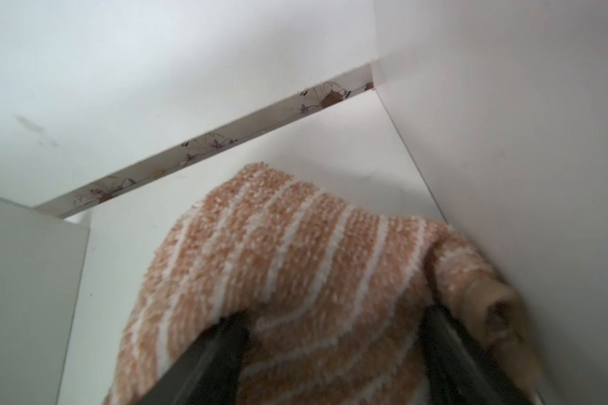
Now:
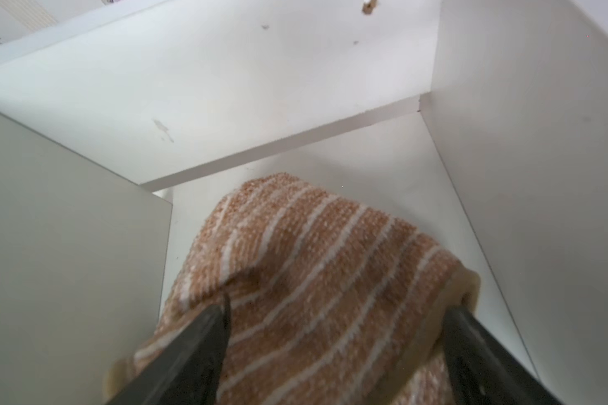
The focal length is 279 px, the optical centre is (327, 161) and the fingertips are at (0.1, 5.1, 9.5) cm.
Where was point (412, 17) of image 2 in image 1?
out of view
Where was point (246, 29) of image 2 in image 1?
out of view
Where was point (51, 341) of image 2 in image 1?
out of view
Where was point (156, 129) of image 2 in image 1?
[26, 130]
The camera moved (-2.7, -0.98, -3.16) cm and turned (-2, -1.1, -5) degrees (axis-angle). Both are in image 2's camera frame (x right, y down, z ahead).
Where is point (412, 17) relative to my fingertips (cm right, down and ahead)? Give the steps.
In image 1: out of view, so can't triangulate
Depth ≈ 12.3 cm
Right of the camera ≈ 3.8 cm
Down from the camera ≈ -6.0 cm
Offset = (right, down, depth) - fingertips = (3.8, -6.0, 12.3) - (0.1, 5.1, 9.5) = (3.7, -11.1, 2.8) cm
Between the fingers? no
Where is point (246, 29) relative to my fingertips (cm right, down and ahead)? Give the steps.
In image 1: out of view, so can't triangulate
Depth ≈ 11.2 cm
Right of the camera ≈ -3.3 cm
Down from the camera ≈ -5.0 cm
Offset = (right, down, depth) - fingertips = (-3.3, -5.0, 11.2) - (0.1, 5.1, 9.5) = (-3.4, -10.1, 1.7) cm
Between the fingers? no
